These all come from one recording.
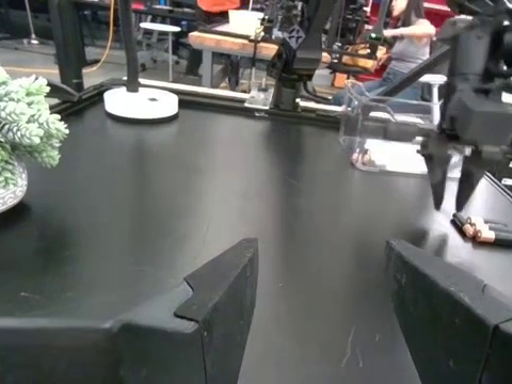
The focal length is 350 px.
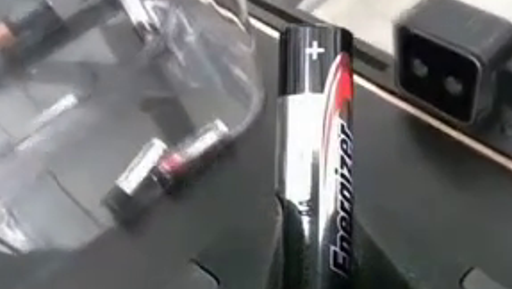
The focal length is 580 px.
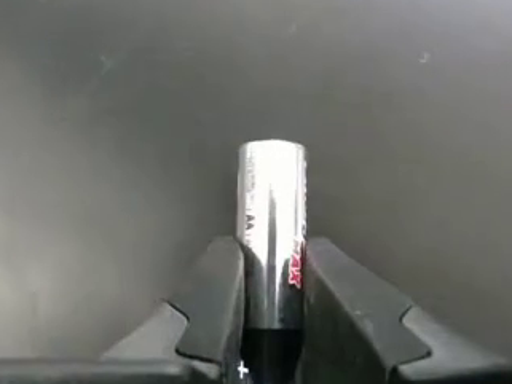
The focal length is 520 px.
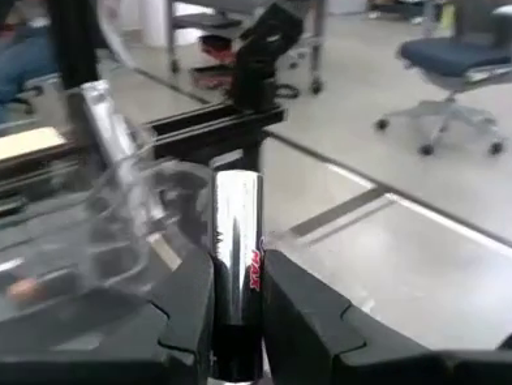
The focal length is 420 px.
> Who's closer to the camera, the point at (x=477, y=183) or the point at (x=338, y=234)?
The point at (x=338, y=234) is nearer.
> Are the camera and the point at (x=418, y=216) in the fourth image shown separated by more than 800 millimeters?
Yes.
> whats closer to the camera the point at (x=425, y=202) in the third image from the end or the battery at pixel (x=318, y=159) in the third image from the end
I'd say the battery at pixel (x=318, y=159) in the third image from the end.
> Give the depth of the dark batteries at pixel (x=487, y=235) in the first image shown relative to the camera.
Somewhere near 450 millimeters.
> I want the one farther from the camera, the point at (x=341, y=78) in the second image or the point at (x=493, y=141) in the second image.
The point at (x=493, y=141) in the second image is more distant.
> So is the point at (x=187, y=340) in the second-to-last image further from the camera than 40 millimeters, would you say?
Yes.
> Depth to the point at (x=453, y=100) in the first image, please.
It's roughly 351 millimeters from the lens.
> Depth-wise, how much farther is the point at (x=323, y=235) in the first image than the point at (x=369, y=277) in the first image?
About 70 millimeters.
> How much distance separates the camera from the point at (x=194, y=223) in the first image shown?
Close to 459 millimeters.
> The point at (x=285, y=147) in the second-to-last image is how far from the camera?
It's 104 millimeters away.
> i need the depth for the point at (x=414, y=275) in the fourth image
Somewhere near 1516 millimeters.
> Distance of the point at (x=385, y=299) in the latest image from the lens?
Around 1407 millimeters.
